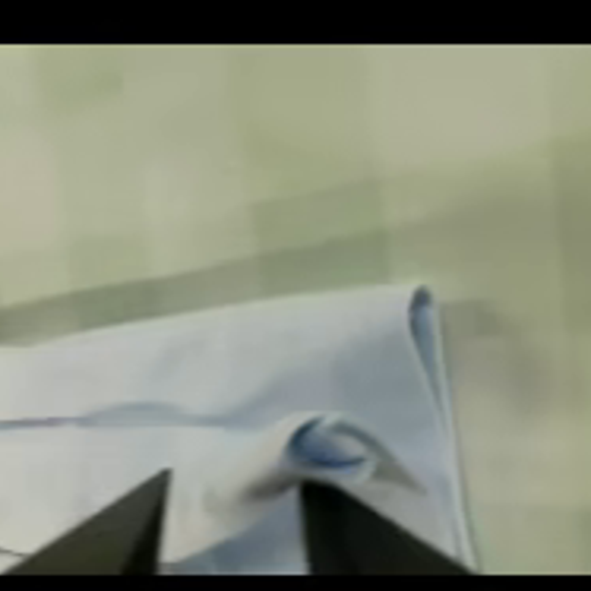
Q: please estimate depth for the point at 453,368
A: 179 mm
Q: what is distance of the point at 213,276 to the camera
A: 214 mm
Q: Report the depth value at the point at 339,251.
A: 192 mm
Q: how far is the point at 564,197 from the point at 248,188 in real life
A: 81 mm
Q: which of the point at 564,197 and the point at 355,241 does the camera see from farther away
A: the point at 355,241
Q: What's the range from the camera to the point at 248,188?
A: 203 mm
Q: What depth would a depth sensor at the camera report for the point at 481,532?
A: 183 mm
